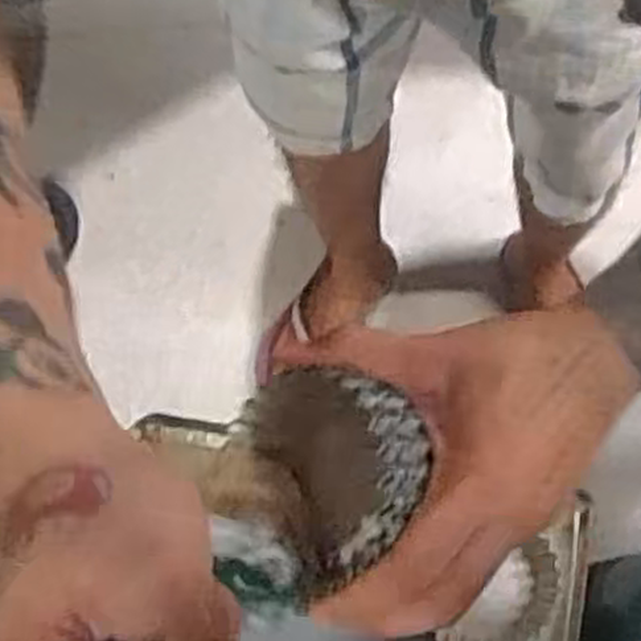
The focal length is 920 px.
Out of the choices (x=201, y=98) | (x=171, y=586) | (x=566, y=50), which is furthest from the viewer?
(x=201, y=98)

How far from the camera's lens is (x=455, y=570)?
35.1cm

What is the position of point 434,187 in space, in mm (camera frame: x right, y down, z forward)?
(159, -180, 1293)

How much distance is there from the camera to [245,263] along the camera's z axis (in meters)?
1.306

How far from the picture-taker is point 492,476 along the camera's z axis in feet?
1.161

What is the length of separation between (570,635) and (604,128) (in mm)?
403

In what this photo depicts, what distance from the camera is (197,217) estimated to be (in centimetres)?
132.6

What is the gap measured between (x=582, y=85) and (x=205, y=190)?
2.359ft

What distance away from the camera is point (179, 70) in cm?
138.2

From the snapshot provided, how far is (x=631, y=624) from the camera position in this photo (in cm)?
64.7

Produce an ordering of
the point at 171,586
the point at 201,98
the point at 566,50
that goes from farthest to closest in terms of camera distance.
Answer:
the point at 201,98 > the point at 566,50 > the point at 171,586

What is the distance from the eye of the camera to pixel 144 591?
0.237 meters

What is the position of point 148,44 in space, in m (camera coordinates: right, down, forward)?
(-0.232, -0.375, 1.379)

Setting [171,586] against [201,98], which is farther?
[201,98]

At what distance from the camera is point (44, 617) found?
0.239 metres

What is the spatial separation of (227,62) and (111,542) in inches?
47.85

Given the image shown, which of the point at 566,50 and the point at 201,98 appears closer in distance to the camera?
the point at 566,50

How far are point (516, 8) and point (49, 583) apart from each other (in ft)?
1.833

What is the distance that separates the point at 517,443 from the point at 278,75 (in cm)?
49.4

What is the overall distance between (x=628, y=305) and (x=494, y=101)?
1000 mm

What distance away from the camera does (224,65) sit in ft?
4.562

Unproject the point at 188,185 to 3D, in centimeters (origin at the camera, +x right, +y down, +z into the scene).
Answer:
(-17.8, -18.0, 134.0)
